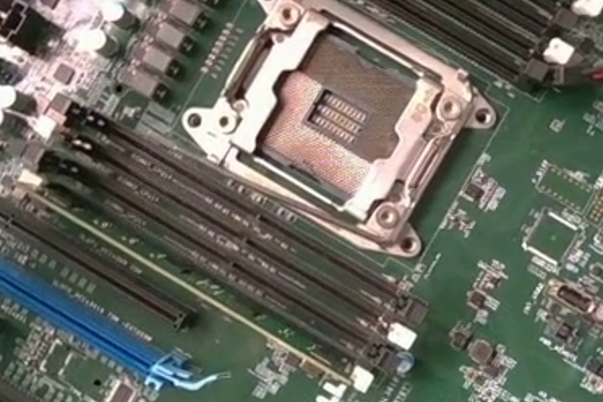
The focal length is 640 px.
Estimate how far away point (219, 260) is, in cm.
24.2
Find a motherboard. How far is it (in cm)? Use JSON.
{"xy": [240, 211], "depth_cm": 24.2}
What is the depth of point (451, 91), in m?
0.24
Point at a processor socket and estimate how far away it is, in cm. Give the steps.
Location: (337, 119)
Endpoints: (239, 60), (435, 174)
Apparent size = √((435 - 239)² + (174 - 60)²) = 227 px
Real size ≈ 8.6 cm
Depth = focal length × real size / apparent size = 640 × 8.6 / 227 = 24.2 cm
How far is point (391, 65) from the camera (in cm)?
24.3
